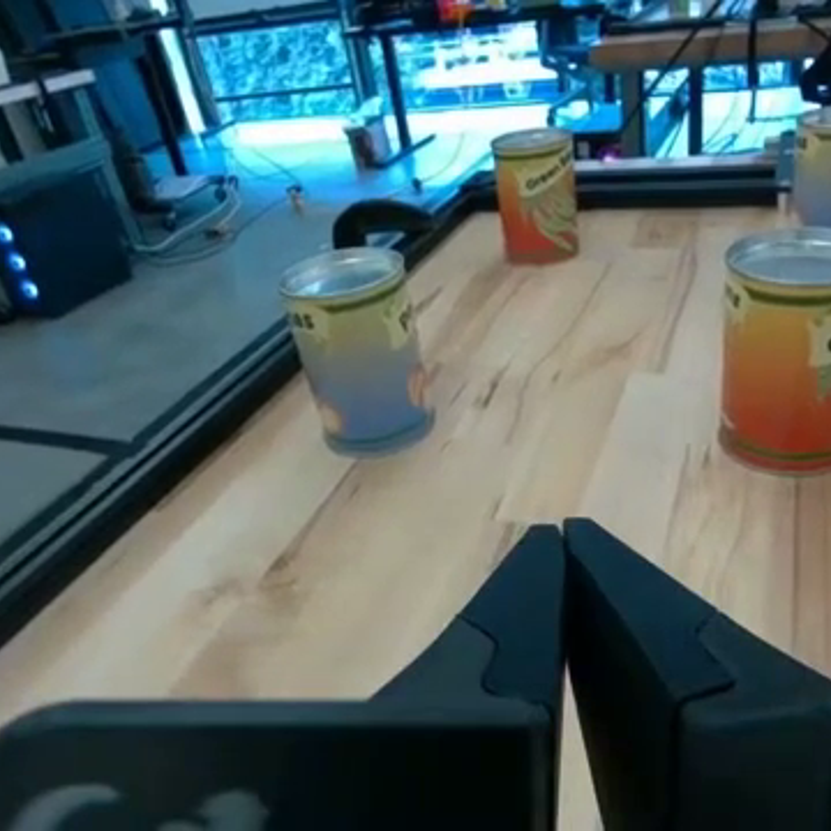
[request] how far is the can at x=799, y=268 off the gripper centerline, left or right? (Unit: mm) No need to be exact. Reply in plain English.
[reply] Approximately 124 mm to the right.
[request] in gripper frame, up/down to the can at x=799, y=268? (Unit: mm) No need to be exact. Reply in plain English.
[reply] Just 8 mm up.
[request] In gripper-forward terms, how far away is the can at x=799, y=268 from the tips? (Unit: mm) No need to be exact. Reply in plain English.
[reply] Roughly 229 mm.
